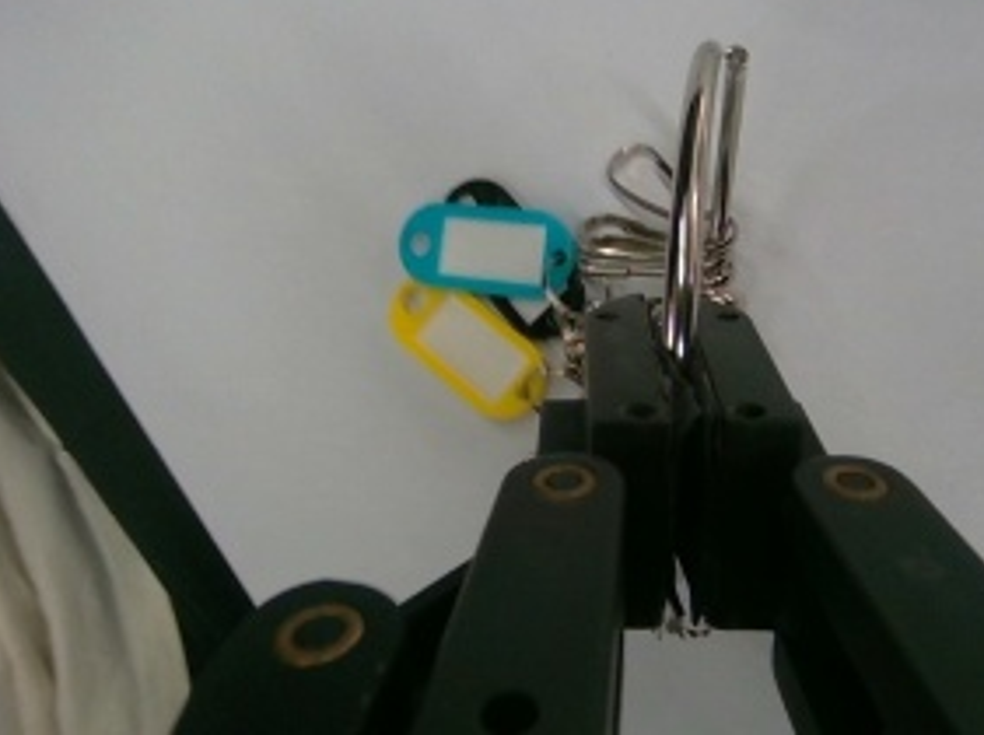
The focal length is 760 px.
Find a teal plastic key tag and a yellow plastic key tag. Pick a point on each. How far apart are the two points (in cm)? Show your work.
Teal plastic key tag: pixel (477, 250), depth ≈ 19.2 cm
Yellow plastic key tag: pixel (453, 330), depth ≈ 19.7 cm
Difference across the image ≈ 2.2 cm
Depth difference = 19.7 - 19.2 = 0.5 cm
Distance = √(difference across the image² + depth difference²) = √(2.2² + 0.5²) = 2.3 cm
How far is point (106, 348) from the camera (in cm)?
23.2
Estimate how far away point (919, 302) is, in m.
0.17
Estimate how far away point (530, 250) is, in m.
0.19
